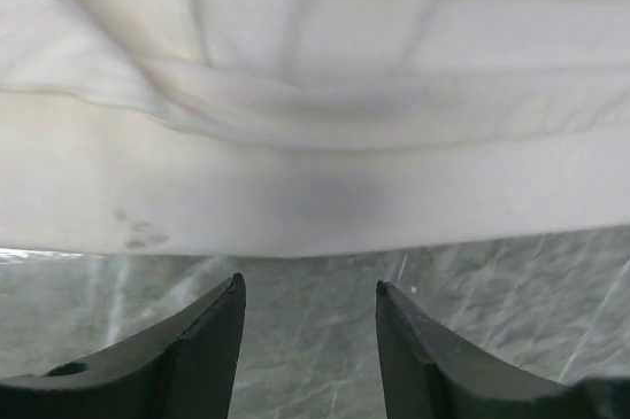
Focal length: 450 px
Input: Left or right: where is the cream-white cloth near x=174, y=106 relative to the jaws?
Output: left
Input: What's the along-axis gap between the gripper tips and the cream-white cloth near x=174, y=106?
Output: approximately 0.072 meters
